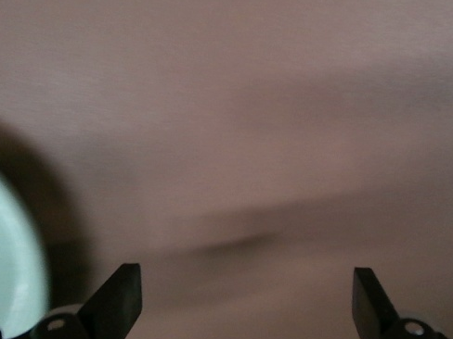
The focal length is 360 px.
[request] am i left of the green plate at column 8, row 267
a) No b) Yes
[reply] a
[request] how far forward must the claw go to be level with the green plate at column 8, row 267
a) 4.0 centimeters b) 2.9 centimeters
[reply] a
